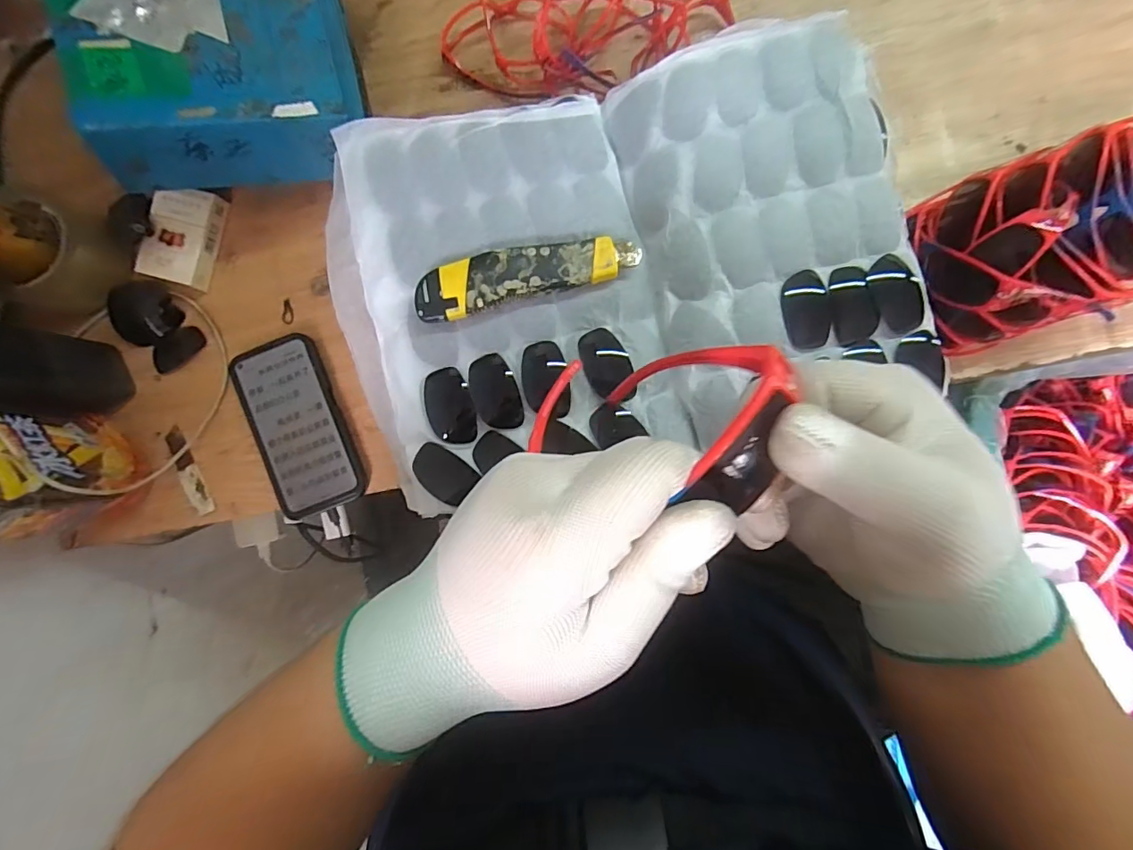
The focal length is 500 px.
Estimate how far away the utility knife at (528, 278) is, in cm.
35.2
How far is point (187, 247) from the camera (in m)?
0.456
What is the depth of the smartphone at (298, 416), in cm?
46.5
